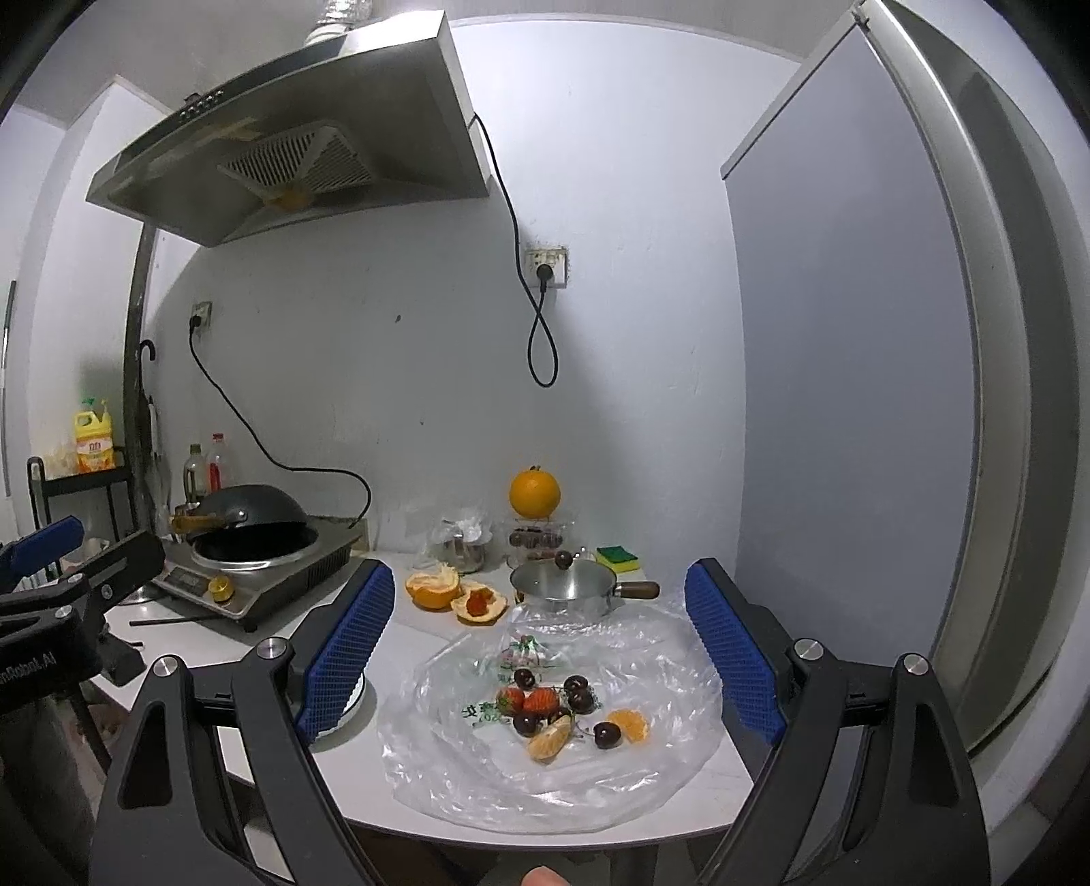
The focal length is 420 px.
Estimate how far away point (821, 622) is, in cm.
41.3
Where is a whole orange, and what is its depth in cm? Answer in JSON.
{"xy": [535, 490], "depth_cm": 74.2}
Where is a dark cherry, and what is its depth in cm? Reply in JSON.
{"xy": [607, 733], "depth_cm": 33.8}
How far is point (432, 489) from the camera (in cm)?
90.3
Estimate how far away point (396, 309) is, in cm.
87.7
